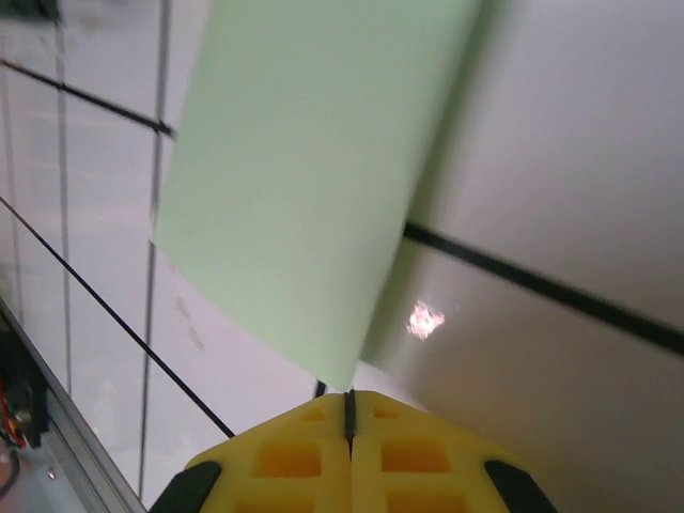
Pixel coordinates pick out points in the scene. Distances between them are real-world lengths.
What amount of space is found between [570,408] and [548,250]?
0.031 m

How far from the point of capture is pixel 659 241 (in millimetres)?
67

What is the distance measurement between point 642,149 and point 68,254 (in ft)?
0.897

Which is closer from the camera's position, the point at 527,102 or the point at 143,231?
the point at 527,102

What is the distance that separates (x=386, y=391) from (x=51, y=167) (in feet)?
0.783

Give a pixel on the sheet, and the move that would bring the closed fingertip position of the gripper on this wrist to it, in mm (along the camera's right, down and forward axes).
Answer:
[310,182], offset (-10, -55, 15)

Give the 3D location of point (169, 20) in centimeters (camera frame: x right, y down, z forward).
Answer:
(-5.9, -8.3, 14.4)

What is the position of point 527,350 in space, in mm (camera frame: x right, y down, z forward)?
(37, 18, 84)

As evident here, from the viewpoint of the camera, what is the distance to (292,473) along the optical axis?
0.240ft

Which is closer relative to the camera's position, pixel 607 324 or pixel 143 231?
pixel 607 324

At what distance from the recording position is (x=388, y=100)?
9.2 centimetres

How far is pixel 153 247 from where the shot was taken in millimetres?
176

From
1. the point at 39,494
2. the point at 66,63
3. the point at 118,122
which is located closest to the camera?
the point at 118,122

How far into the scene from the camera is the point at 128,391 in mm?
217

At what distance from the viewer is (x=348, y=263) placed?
0.105 meters

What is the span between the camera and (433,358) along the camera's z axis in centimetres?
9.8

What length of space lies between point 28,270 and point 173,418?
202 millimetres

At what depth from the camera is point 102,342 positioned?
0.231 meters
